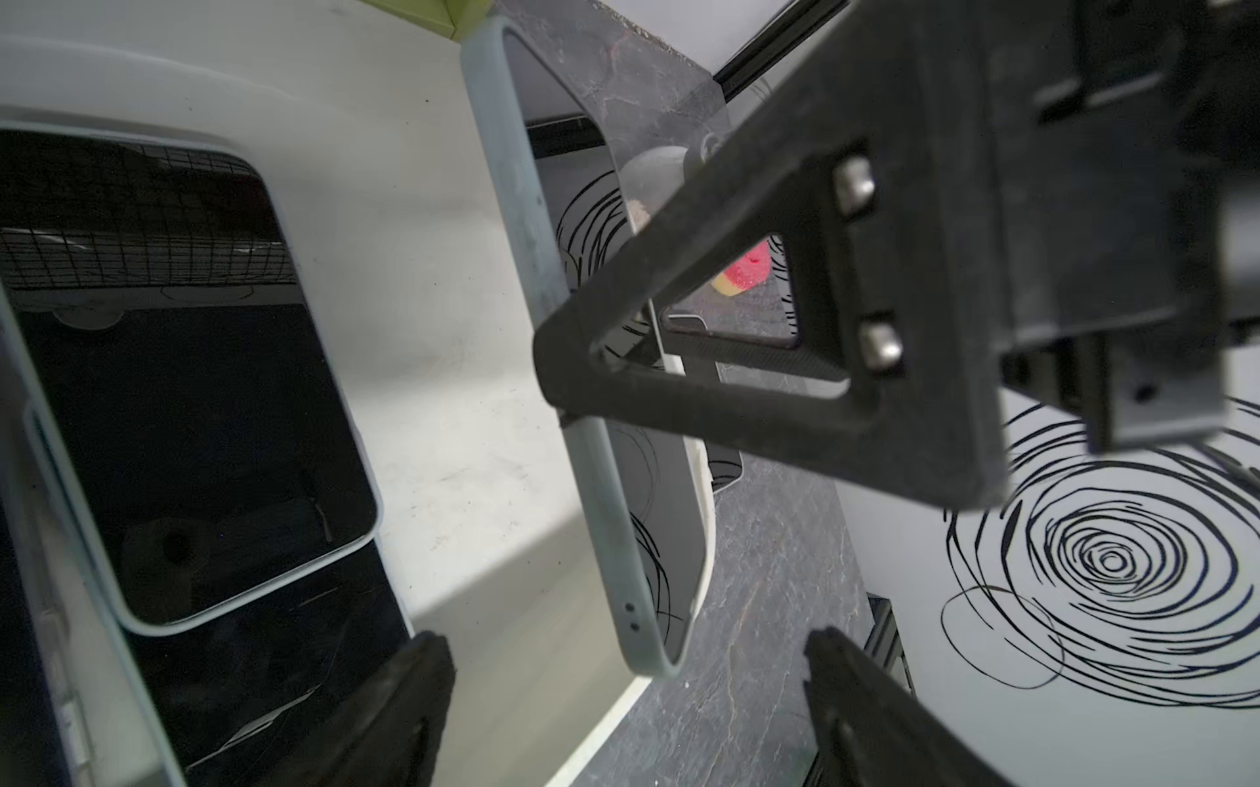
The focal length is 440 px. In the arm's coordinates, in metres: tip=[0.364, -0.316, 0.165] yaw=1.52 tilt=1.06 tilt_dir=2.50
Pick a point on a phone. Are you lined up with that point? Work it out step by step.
Phone: at (531, 225)
Spot straight below the gripper: (405, 607)
Offset right in the image ≈ -0.033 m, after correcting for the viewing angle (in raw pixels, the point is right of the landing spot)
Offset up in the image ≈ 0.083 m
Image right, in the arm's axes = (cos(yaw), sin(yaw)) = (cos(1.52), sin(1.52)) = (0.051, 0.999)
Image up, in the arm's axes = (-sin(yaw), cos(yaw)) = (-0.999, 0.051)
Move = offset right × image right + offset up × image up = -0.033 × (0.051, 0.999) + 0.083 × (-0.999, 0.051) = (-0.085, -0.029) m
Target = tip + move = (0.364, -0.316) + (-0.085, -0.029) = (0.279, -0.345) m
Distance to move = √((-0.085)² + (-0.029)²) = 0.090 m
Lined up (within 0.02 m)? 0.090 ≥ 0.02, so no
